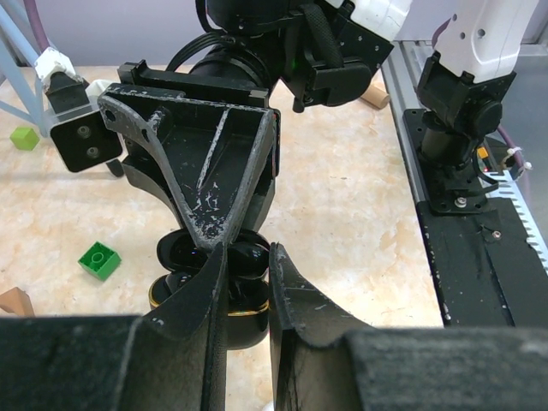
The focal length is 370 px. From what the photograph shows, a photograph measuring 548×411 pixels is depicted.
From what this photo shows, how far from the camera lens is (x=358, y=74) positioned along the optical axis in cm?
28.4

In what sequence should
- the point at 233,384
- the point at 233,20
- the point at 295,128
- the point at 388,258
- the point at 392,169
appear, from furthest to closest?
the point at 295,128, the point at 392,169, the point at 388,258, the point at 233,384, the point at 233,20

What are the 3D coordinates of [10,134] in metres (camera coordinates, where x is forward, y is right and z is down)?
(0.573, -0.430, -0.116)

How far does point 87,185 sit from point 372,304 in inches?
15.87

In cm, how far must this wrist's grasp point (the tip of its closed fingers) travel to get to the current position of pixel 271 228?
31.0

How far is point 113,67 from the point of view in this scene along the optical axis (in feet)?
2.272

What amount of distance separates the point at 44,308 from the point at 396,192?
0.445 m

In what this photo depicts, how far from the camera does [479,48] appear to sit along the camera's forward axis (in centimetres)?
36.8

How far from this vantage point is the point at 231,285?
0.146 meters

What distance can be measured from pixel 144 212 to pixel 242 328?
360mm

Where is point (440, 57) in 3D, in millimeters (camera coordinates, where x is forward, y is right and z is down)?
(412, 180, -161)

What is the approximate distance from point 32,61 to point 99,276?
25.9 centimetres

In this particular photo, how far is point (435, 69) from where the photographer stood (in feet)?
1.380

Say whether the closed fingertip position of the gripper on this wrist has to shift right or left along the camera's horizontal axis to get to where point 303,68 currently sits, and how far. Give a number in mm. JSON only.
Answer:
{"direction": "right", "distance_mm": 31}

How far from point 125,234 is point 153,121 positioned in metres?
0.301

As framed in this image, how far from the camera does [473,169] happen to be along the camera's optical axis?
1.627ft

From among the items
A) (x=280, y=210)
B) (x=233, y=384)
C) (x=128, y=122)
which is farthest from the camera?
(x=280, y=210)

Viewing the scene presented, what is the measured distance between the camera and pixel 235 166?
180mm

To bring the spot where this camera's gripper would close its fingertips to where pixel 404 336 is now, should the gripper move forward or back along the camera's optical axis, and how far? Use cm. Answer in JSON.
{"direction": "back", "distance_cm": 11.2}

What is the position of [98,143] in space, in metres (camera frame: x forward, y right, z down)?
(0.246, -0.121, -0.043)

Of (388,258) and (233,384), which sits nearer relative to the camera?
(233,384)

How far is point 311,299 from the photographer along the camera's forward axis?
0.092 meters

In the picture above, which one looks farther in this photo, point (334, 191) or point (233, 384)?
point (334, 191)

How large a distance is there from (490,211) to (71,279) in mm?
506

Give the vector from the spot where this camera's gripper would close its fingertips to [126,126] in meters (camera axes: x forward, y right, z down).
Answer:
(0.052, -0.073, -0.063)

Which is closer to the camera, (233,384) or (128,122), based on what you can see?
(128,122)

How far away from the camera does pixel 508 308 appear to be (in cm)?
39.0
